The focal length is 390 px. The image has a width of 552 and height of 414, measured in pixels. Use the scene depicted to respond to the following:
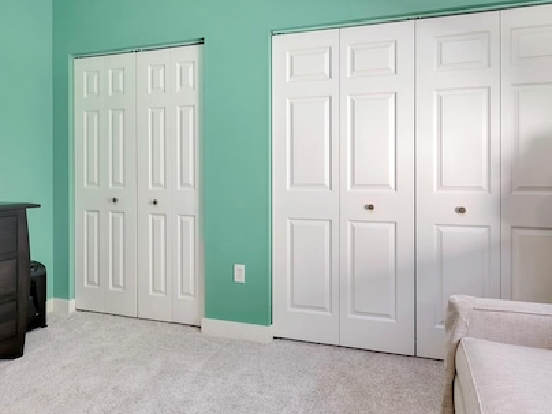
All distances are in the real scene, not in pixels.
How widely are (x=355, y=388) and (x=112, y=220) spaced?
6.82ft

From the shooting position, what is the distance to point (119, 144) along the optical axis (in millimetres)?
2929

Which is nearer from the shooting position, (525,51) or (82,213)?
(525,51)

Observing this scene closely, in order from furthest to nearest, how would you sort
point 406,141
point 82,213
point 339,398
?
point 82,213
point 406,141
point 339,398

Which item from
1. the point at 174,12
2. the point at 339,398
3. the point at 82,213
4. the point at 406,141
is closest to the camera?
the point at 339,398

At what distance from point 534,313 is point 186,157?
2.18m

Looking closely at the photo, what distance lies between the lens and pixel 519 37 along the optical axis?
195 cm

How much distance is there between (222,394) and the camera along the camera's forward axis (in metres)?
1.90

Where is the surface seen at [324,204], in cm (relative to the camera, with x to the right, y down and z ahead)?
(30, -2, 239)

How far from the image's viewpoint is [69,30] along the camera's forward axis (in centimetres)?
298

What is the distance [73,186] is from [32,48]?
3.44ft

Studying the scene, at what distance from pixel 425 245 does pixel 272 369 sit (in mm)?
1078

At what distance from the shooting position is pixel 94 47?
2904 mm

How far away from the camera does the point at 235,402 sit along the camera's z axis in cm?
182

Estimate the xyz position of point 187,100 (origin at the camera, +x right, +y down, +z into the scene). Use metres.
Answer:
(-0.60, -0.74, 2.69)

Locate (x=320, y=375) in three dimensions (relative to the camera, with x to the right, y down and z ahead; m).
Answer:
(0.24, 0.86, 2.07)

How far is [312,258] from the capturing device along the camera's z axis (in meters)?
2.45

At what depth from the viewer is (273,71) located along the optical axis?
244 cm

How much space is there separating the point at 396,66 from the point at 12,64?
262 centimetres

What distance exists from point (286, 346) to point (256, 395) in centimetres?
58

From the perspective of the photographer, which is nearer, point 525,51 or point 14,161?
point 525,51

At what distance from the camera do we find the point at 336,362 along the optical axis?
2.21 metres
